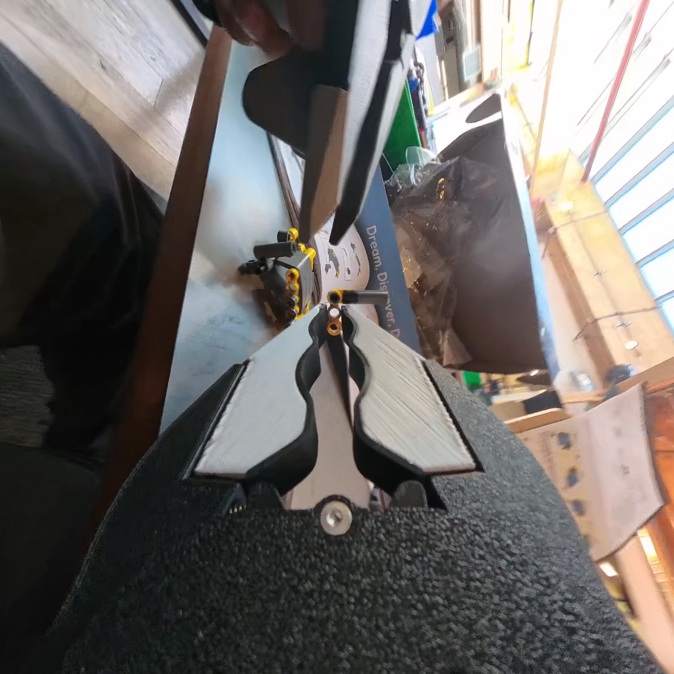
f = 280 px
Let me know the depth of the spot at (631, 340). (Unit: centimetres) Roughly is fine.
About 450 cm from the camera.

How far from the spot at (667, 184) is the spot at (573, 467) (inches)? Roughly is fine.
About 260 in, straight-line.

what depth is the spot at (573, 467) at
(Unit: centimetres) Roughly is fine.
Close to 53 cm.

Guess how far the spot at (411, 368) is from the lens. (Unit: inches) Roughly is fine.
About 4 in.

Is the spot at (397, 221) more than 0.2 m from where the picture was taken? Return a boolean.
true

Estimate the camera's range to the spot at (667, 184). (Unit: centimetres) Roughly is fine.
438 cm, roughly.

